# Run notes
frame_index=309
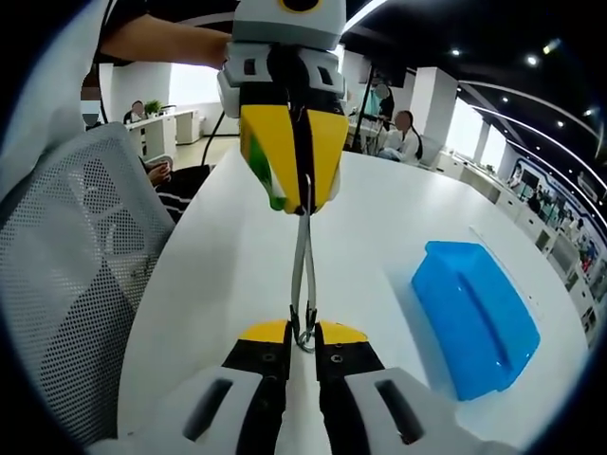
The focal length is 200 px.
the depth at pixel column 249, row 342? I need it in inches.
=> approx. 3in
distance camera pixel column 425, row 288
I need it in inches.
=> approx. 7in
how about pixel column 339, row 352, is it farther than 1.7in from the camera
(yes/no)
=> yes
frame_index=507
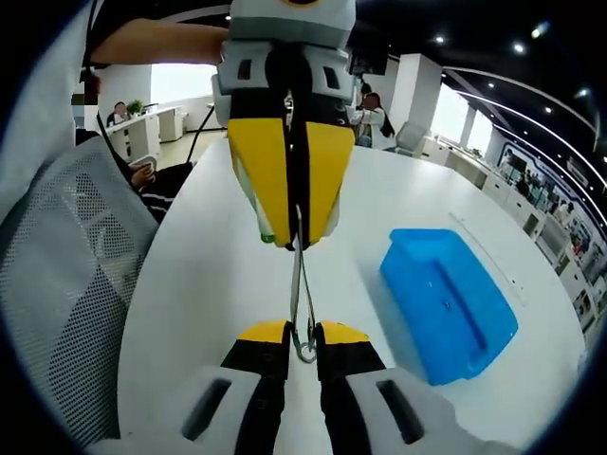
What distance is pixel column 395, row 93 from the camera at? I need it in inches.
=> approx. 125in
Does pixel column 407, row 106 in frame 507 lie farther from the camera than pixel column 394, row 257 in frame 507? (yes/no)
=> yes
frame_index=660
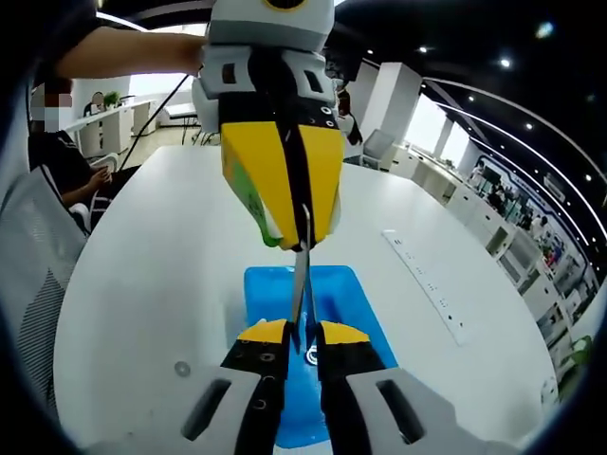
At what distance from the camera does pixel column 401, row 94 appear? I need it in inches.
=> approx. 117in
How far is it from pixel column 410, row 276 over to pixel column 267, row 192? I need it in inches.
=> approx. 14in
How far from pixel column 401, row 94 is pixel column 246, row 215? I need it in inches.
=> approx. 169in
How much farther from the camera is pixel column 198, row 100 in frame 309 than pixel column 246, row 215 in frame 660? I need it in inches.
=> 111in
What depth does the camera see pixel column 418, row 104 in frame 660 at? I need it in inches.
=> approx. 139in
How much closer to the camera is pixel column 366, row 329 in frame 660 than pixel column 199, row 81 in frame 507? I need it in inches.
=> 103in
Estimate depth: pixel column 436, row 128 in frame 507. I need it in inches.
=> approx. 139in
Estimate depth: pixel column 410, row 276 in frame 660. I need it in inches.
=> approx. 13in
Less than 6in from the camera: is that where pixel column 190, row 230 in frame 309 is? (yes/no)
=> no
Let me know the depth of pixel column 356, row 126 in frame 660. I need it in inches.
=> approx. 79in
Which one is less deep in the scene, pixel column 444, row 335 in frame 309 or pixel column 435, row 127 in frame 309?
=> pixel column 444, row 335 in frame 309
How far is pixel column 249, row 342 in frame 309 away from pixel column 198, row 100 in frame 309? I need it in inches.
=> approx. 188in
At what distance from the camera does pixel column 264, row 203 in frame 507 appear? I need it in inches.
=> approx. 3in
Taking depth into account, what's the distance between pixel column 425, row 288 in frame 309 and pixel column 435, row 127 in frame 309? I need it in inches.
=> approx. 171in
